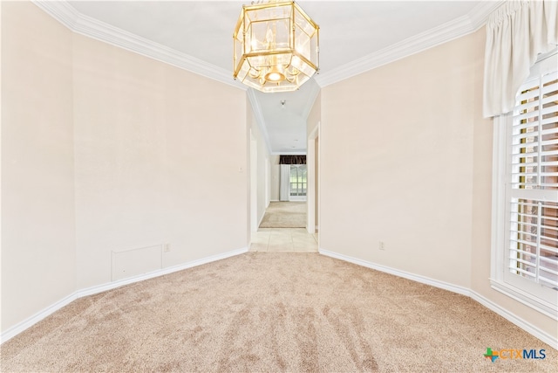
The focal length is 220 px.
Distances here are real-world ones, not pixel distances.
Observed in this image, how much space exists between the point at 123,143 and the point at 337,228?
2.95 m

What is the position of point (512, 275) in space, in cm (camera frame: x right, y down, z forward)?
(189, 72, 180)

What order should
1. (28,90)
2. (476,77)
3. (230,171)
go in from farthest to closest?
(230,171) > (476,77) > (28,90)

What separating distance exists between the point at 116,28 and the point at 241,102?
1665 mm

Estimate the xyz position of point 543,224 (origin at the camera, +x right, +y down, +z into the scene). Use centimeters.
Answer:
(195, 28, 164)

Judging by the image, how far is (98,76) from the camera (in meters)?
2.26

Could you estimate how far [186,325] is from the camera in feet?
5.73

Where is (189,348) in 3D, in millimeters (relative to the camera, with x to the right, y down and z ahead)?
(-604, 1095, 1502)

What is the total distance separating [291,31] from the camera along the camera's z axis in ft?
3.92

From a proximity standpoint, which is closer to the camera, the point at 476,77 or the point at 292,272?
the point at 476,77

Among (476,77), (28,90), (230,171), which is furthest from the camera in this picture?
(230,171)

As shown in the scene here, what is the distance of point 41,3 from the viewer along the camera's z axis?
1825 mm

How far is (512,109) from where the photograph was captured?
1.75 m

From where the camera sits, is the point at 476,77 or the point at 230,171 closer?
the point at 476,77

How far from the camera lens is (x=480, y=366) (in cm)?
136

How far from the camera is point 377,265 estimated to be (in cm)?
286

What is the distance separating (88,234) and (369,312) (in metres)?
2.77

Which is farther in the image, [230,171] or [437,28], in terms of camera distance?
[230,171]

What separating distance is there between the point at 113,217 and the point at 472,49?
3.97 meters

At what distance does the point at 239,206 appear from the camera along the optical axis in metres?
3.53

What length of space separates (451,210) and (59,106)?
387 cm

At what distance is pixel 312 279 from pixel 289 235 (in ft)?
7.14

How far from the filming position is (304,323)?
5.79 ft
